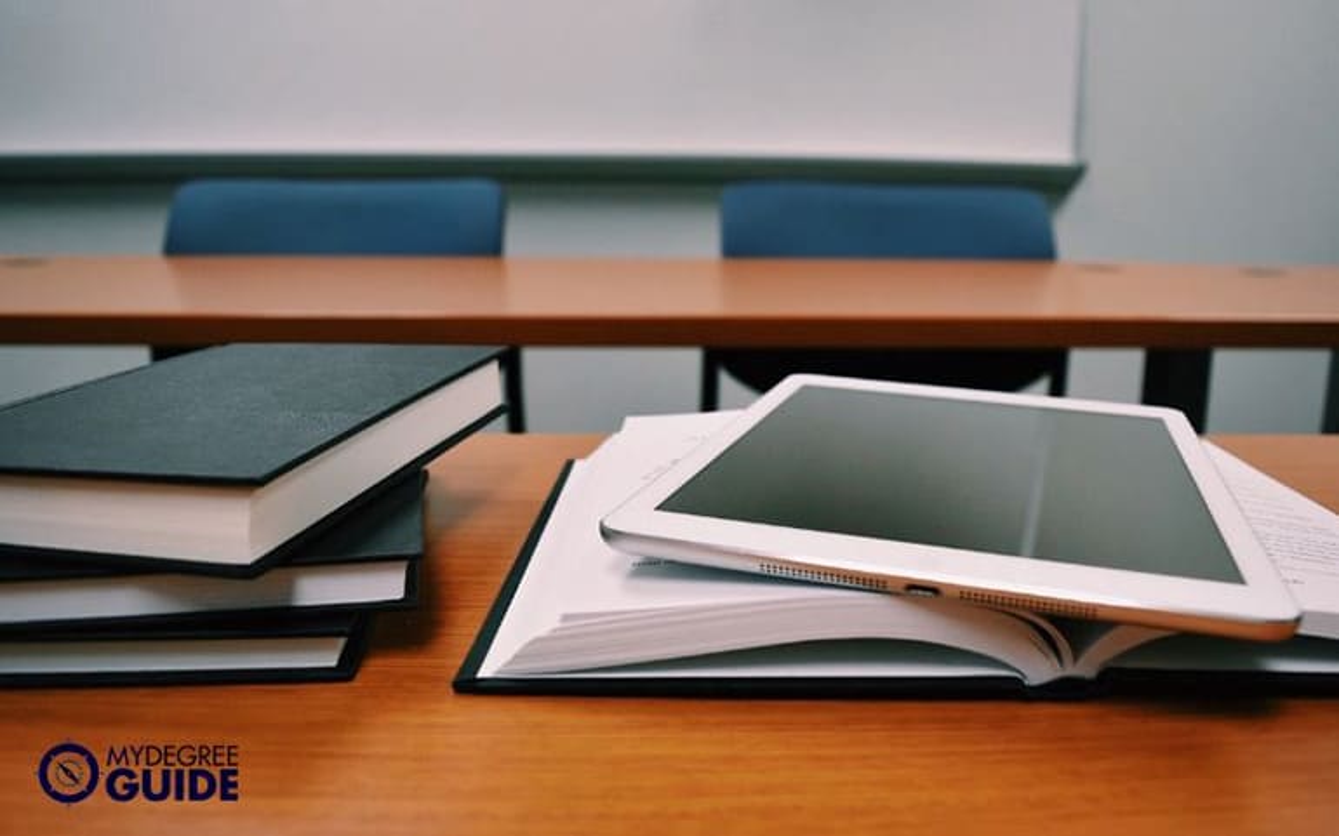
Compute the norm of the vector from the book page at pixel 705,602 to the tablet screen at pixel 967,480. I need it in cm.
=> Roughly 9.2 cm.
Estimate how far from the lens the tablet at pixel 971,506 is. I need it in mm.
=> Roughly 295 mm.
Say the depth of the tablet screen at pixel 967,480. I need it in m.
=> Roughly 0.314 m.
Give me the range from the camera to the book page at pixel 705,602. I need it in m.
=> Roughly 0.269 m.
